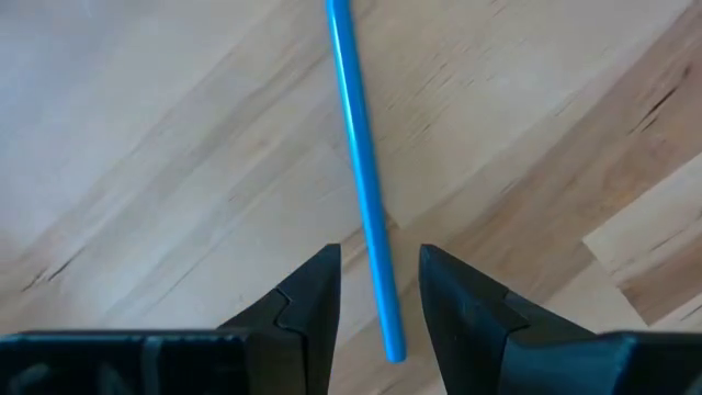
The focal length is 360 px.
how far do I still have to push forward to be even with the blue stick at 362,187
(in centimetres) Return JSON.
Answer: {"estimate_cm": 2.1}
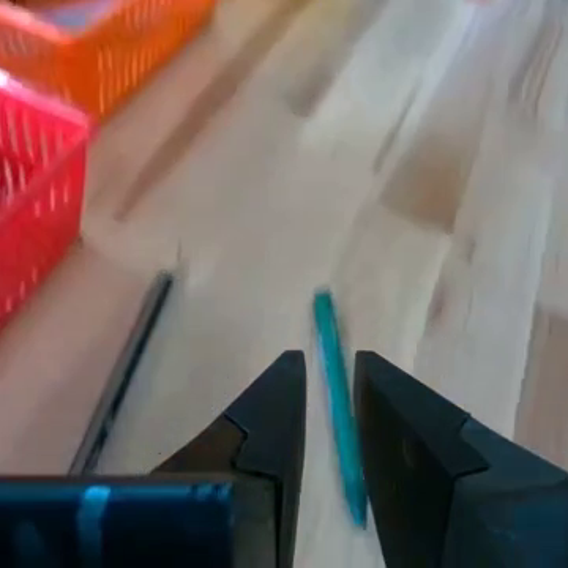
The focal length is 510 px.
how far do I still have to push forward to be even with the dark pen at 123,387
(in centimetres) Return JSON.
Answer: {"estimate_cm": 6.0}
